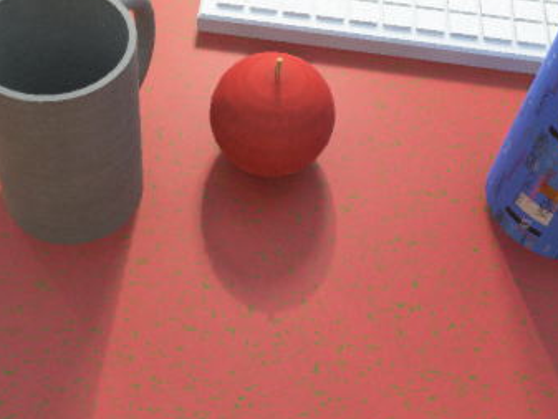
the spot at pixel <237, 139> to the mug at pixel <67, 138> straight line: 9.0 cm
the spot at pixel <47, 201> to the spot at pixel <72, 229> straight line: 2.4 cm
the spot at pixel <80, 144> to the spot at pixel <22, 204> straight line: 5.6 cm
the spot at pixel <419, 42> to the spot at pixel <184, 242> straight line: 18.0 cm
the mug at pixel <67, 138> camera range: 32.9 cm
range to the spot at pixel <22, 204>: 37.3 cm
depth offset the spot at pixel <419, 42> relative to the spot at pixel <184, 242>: 7.2 cm
